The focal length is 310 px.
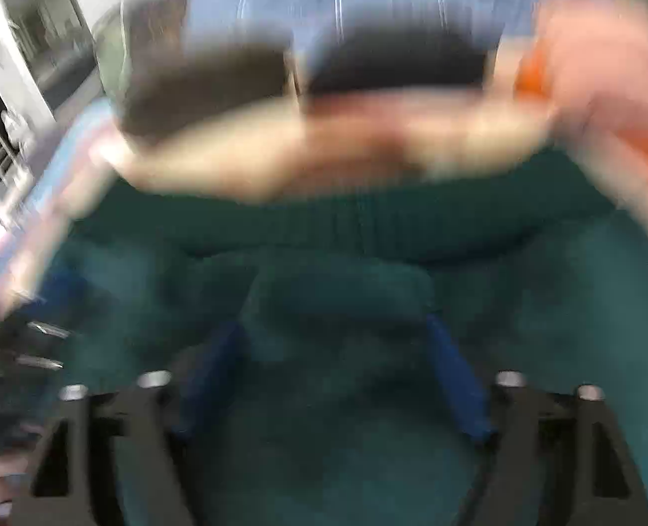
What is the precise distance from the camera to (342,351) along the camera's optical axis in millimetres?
115

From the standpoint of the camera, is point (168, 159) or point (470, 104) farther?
point (168, 159)

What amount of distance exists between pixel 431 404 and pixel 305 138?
0.844 ft

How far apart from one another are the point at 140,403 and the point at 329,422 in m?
0.059

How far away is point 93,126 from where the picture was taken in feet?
1.832

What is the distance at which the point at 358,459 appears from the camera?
0.080m

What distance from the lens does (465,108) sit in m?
0.265

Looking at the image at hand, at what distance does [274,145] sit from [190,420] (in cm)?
27.0

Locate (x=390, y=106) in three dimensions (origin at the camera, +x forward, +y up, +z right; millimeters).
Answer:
(288, 161, 68)

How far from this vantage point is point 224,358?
95 mm

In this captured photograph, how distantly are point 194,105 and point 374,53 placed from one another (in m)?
0.238

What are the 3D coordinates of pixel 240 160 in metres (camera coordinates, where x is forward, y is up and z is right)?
(0.284, 0.099, -0.082)

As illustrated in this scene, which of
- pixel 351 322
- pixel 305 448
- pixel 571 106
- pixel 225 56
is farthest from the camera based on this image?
pixel 225 56

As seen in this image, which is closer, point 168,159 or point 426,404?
point 426,404

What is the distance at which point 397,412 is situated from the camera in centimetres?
9.2

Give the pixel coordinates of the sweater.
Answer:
(556,322)

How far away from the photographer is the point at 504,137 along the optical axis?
22.9 cm

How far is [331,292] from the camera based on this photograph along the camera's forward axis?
133 millimetres
